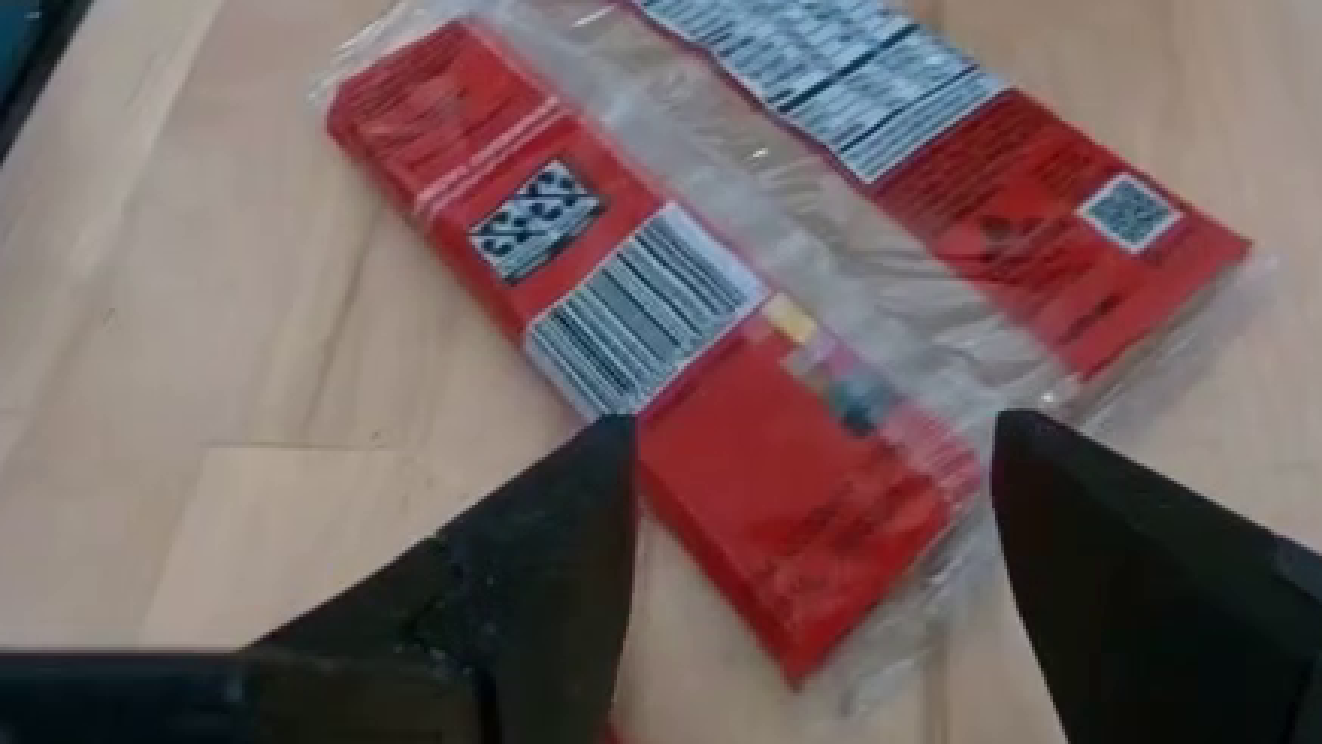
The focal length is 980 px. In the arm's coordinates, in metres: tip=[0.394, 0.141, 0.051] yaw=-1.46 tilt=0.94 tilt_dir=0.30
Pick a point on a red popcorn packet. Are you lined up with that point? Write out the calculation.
Red popcorn packet: pixel (812, 479)
Where the gripper would land, going straight down: (857, 549)
Error right in the image: about -0.006 m
Error up in the image: about 0.011 m
Image right, in the arm's axes = (cos(yaw), sin(yaw)) = (cos(-1.46), sin(-1.46)) = (0.111, -0.994)
Image up, in the arm's axes = (-sin(yaw), cos(yaw)) = (0.994, 0.111)
Move = error right * image right + error up * image up = -0.006 * (0.111, -0.994) + 0.011 * (0.994, 0.111) = (0.010, 0.007) m
New position = tip + move = (0.394, 0.141) + (0.010, 0.007) = (0.404, 0.148) m
Distance to move = sqrt(0.010^2 + 0.007^2) = 0.012 m
Lined up (within 0.02 m)? 0.012 < 0.02, so yes
